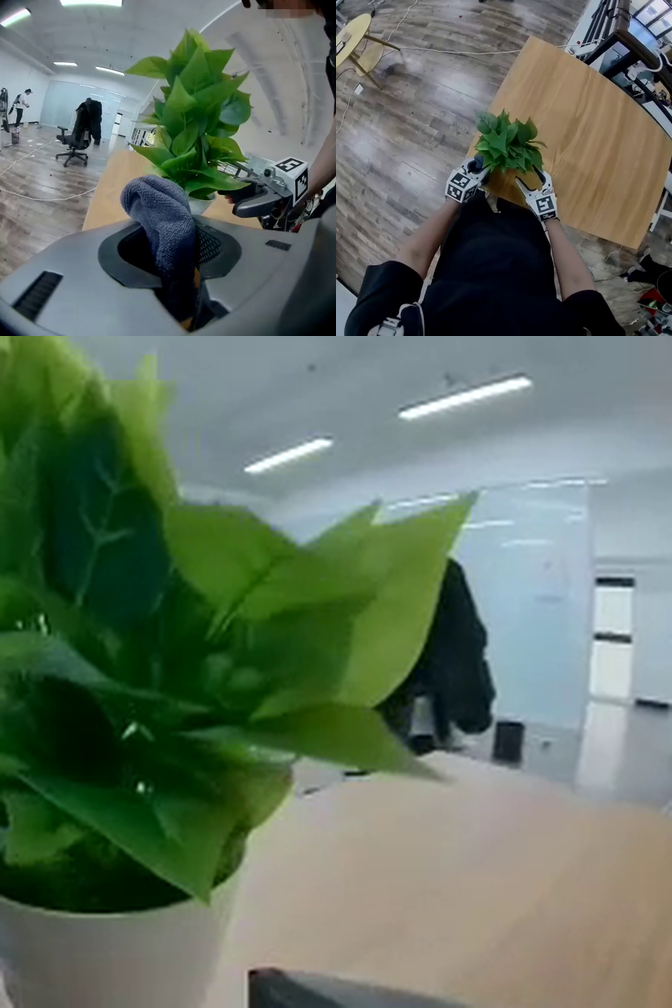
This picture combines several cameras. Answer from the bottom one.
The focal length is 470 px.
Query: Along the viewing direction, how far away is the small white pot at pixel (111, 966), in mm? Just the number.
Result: 139
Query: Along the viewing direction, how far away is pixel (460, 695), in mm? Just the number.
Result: 2027
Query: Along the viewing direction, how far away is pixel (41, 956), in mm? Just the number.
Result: 130
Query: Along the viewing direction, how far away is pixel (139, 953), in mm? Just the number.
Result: 144
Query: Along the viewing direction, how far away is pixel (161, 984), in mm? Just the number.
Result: 155
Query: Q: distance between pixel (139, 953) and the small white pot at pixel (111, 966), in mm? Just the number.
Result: 12
